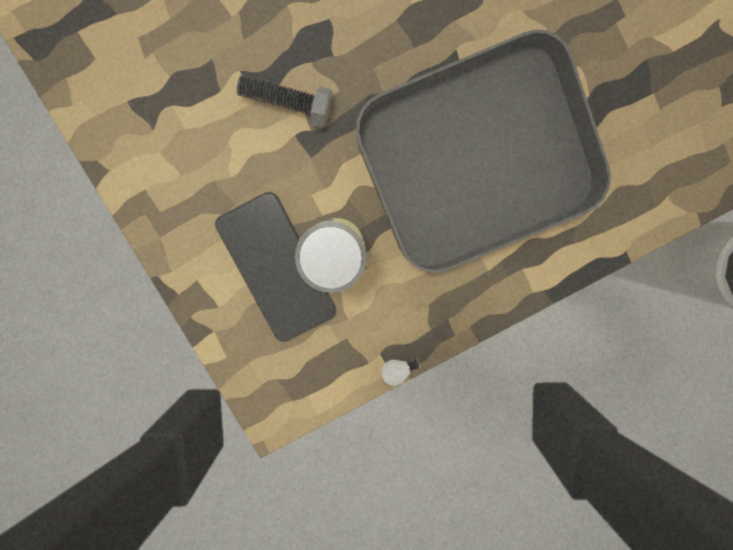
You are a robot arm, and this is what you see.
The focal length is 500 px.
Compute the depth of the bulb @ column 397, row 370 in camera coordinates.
49.1 centimetres
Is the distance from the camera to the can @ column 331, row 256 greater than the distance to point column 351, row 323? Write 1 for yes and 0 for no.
0
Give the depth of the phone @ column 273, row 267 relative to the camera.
49.0 centimetres
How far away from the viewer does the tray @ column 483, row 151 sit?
48.5 centimetres
